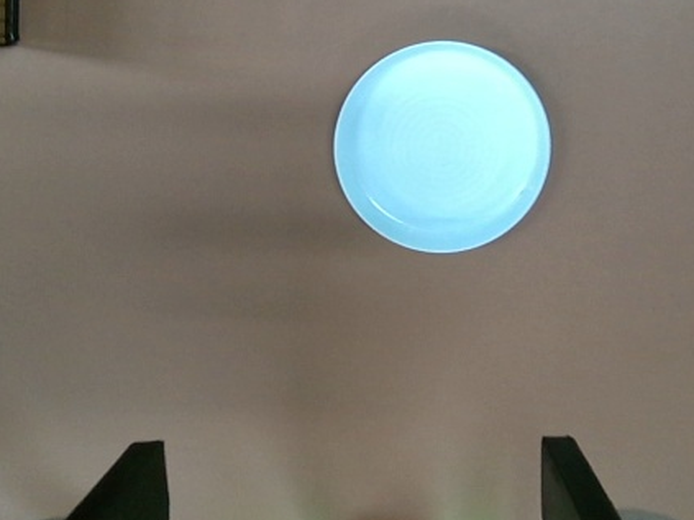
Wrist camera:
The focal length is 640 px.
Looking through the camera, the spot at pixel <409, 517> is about 27.7 in away.
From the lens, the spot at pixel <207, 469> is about 28.3 in away.
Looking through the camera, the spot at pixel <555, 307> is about 23.2 in away.
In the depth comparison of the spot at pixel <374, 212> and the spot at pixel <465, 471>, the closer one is the spot at pixel <374, 212>.
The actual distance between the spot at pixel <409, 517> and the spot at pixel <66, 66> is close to 22.4 in.
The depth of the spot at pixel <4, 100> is 23.5 in.
